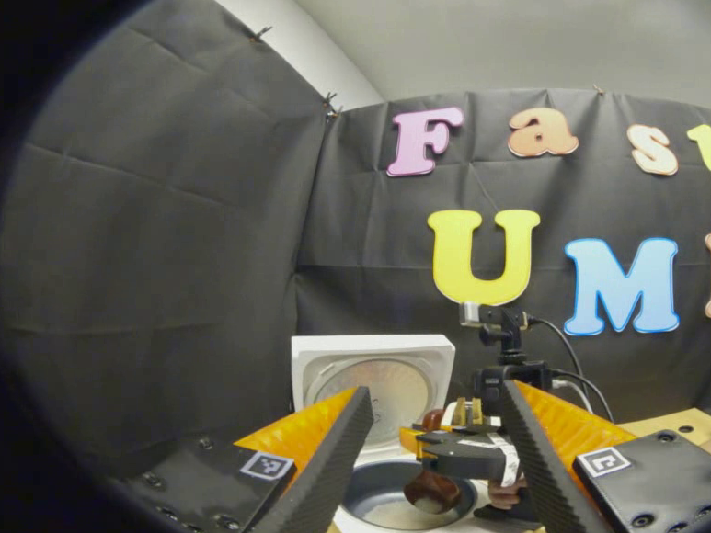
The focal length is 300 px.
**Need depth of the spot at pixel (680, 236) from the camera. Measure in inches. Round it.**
About 18 inches

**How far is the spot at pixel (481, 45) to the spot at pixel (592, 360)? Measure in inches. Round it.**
About 95 inches

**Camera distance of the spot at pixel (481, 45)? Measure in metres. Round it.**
About 1.47 metres

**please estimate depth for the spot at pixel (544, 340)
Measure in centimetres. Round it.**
About 68 centimetres

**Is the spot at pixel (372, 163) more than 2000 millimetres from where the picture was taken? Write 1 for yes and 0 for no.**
0

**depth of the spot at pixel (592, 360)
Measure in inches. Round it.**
About 23 inches

